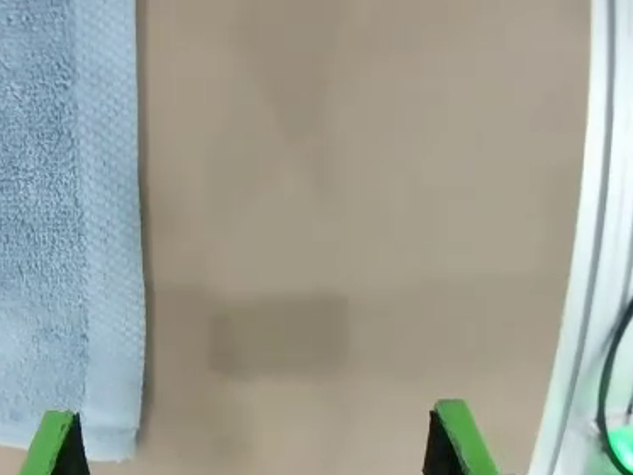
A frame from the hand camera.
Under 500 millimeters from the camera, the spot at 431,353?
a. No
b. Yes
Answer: b. Yes
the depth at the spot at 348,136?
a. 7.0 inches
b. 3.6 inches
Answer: a. 7.0 inches
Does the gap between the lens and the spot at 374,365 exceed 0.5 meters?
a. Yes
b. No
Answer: b. No
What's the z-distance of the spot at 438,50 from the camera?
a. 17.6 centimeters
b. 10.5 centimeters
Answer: a. 17.6 centimeters
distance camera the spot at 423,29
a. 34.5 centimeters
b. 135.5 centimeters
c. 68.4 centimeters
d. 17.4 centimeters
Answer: d. 17.4 centimeters
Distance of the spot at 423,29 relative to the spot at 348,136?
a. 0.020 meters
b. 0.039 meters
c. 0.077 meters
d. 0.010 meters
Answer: b. 0.039 meters
